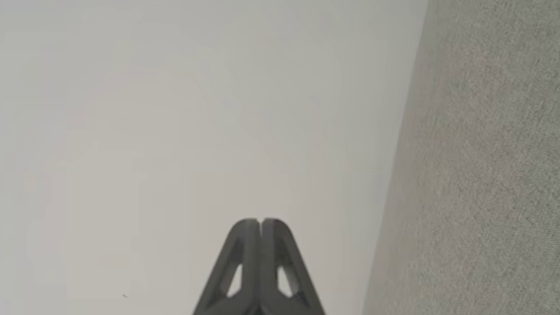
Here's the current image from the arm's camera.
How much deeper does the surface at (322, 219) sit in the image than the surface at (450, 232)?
384 millimeters
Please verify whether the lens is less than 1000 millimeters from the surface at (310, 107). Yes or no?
Yes
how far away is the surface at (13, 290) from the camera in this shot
649 millimeters
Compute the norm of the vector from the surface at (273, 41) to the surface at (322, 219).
255 millimeters
